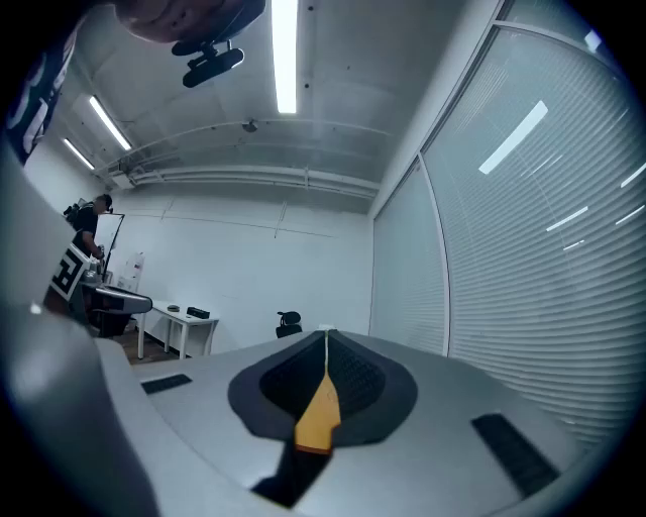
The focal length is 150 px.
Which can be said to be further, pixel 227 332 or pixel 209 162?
pixel 209 162

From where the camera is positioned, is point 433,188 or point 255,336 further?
point 255,336

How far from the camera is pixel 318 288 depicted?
2.001 metres

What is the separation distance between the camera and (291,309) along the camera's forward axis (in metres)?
1.895

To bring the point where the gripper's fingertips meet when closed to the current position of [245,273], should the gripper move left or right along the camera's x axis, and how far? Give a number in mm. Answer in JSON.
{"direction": "left", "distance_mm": 1107}

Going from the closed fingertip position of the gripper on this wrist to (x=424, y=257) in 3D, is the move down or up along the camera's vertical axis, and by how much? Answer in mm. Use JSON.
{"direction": "up", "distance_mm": 54}

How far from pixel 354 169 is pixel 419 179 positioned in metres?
1.612

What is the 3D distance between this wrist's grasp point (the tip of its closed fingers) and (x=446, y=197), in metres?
1.068

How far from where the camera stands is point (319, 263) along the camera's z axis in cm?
211.7

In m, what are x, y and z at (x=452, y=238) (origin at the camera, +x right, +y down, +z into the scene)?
(0.694, -0.105, 0.689)

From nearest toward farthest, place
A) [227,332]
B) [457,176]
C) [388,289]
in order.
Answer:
[457,176] → [388,289] → [227,332]

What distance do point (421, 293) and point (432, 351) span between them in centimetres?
37.3

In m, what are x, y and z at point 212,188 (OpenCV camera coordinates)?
(-2.174, -1.346, 2.402)

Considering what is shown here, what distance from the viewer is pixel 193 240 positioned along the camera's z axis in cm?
205.4

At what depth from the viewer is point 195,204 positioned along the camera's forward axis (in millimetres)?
2269

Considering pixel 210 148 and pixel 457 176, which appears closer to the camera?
pixel 457 176

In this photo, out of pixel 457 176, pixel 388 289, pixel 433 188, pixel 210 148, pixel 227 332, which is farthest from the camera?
pixel 210 148

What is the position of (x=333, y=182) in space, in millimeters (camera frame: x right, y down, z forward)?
(117, -1077, 2035)

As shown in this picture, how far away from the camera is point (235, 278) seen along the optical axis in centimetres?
195.8

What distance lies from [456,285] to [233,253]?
8.134 feet

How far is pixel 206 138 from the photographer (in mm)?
2004

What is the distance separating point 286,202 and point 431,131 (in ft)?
7.085

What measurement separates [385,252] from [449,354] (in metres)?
1.175

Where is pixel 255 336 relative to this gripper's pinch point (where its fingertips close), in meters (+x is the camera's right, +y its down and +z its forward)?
(-0.893, 0.967, 1.648)

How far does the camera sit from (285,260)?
209.7 cm

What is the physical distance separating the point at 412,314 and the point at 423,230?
599 millimetres

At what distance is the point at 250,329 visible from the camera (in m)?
1.776
